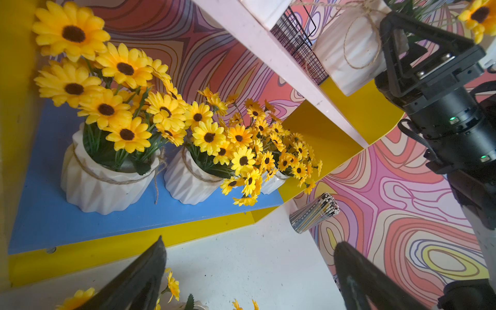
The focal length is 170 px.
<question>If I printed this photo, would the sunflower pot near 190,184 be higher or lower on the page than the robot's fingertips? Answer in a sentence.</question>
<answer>The sunflower pot near 190,184 is higher in the photo.</answer>
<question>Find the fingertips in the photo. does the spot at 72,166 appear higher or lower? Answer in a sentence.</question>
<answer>The spot at 72,166 is higher in the photo.</answer>
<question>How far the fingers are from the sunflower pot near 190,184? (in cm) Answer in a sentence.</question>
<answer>The sunflower pot near 190,184 is located 19.7 cm from the end effector's fingertips.</answer>
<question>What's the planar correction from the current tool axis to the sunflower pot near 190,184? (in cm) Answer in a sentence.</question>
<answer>To center the sunflower pot near 190,184 on the tool axis, the gripper moves 9.1 cm left and 7.5 cm down.</answer>
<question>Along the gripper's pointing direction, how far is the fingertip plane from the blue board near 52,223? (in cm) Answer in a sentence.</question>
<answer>The forward distance from the fingertips along the gripper's axis to the blue board near 52,223 is 7.0 cm.</answer>
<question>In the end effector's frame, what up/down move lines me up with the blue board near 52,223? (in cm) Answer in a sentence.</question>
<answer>The gripper's vertical error to the blue board near 52,223, expressed in its own frame, is 5.8 cm down.</answer>
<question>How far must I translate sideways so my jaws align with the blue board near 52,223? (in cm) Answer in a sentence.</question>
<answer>The off-center distance of the blue board near 52,223 from the gripper centerline is 20.9 cm left.</answer>
